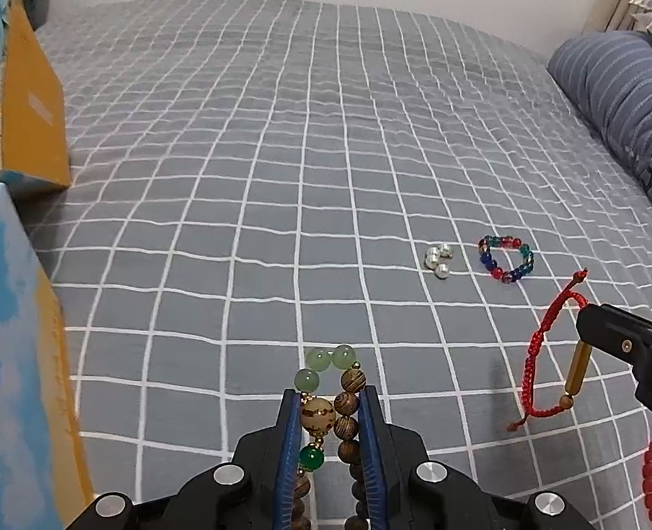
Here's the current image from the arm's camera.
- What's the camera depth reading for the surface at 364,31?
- The surface at 364,31 sits 0.787 m from the camera.
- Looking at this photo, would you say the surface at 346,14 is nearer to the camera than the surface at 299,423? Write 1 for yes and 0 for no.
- 0
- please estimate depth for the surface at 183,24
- From the look of it, the surface at 183,24 is 0.726 m from the camera.
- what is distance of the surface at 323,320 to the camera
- Relative to the camera, the surface at 323,320 sits at a depth of 0.261 m.
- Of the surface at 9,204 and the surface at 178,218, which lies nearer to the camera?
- In the comparison between the surface at 9,204 and the surface at 178,218, the closer to the camera is the surface at 9,204.
